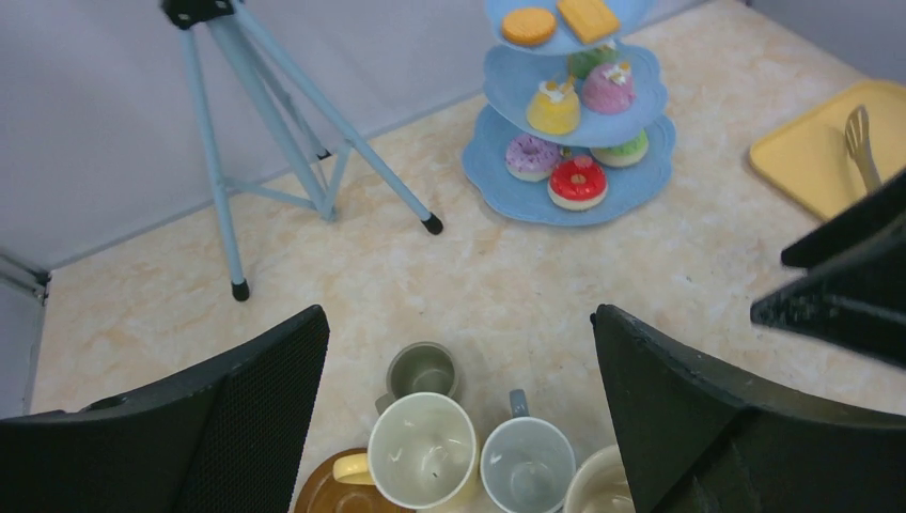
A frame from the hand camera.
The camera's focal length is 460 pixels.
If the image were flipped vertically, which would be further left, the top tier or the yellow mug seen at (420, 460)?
The yellow mug.
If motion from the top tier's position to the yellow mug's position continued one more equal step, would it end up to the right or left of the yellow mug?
Left.
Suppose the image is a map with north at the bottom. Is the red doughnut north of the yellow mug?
No.
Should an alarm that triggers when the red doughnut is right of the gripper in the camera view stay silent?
No.
